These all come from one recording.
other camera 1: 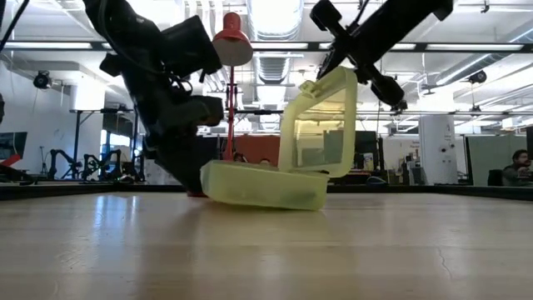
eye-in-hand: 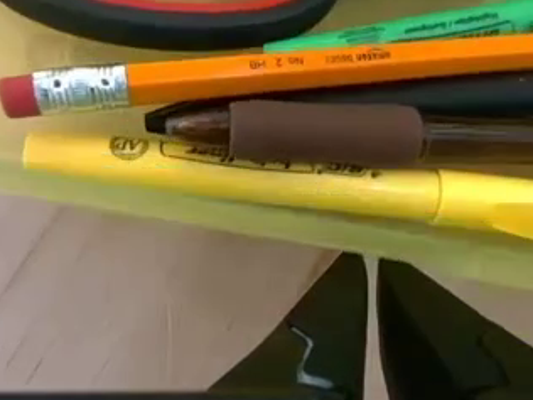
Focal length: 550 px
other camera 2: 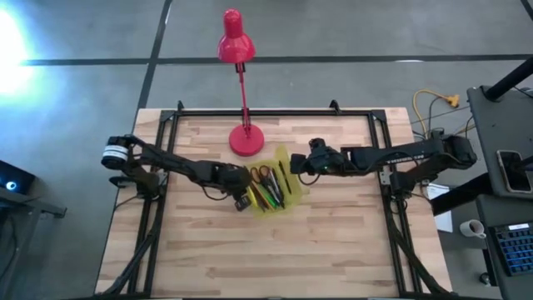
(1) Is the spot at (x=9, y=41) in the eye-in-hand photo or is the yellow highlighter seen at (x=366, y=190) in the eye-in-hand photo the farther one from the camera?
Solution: the spot at (x=9, y=41) in the eye-in-hand photo
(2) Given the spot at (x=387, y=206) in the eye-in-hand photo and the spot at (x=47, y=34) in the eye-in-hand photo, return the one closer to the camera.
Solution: the spot at (x=387, y=206) in the eye-in-hand photo
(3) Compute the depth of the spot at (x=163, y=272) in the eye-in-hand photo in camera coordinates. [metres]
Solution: 0.121 m
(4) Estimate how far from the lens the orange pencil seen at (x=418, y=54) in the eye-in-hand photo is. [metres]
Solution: 0.097 m
